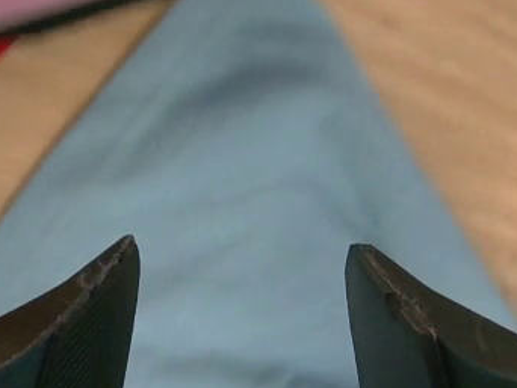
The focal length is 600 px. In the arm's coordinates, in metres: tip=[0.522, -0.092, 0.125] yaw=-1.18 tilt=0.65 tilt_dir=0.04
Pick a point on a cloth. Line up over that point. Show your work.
Cloth: at (239, 147)
Spot straight below the gripper: (184, 157)
Gap right in the picture ≈ 0.024 m
Gap up in the picture ≈ 0.003 m
Picture right, in the arm's axes = (cos(yaw), sin(yaw)) = (cos(-1.18), sin(-1.18)) = (0.381, -0.925)
Picture up, in the arm's axes = (-sin(yaw), cos(yaw)) = (0.925, 0.381)
Move = gap right * picture right + gap up * picture up = 0.024 * (0.381, -0.925) + 0.003 * (0.925, 0.381) = (0.012, -0.021) m
New position = tip + move = (0.522, -0.092) + (0.012, -0.021) = (0.534, -0.113) m
Length of the move = sqrt(0.012^2 + (-0.021)^2) = 0.024 m
Lined up before moving (within 0.02 m)? 0.024 >= 0.02, so no
